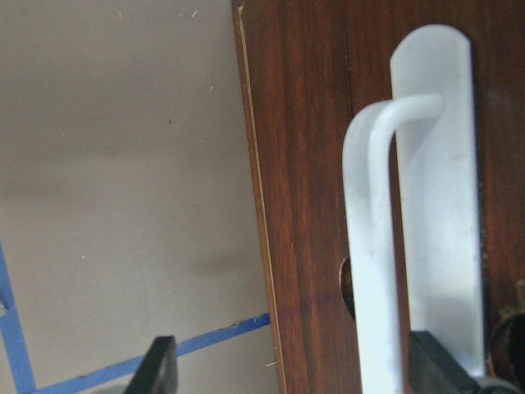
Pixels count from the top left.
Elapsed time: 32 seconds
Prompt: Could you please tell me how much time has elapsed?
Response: The elapsed time is 32 seconds.

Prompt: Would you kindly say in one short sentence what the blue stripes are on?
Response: The blue stripes are on the grey surface next to the brown wood-grain panel.

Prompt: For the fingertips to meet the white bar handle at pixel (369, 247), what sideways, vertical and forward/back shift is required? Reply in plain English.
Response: Relative to the jaws and in their own frame, the white bar handle at pixel (369, 247) is 2.0 centimeters to the right, 4.8 centimeters up and 4.2 centimeters back.

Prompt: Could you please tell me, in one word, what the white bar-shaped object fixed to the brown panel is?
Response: Handle

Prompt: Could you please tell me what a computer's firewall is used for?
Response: Blocking unwanted network traffic

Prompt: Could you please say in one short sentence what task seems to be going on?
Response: The gripper seems to be reaching for the handle, perhaps to open a door or drawer.

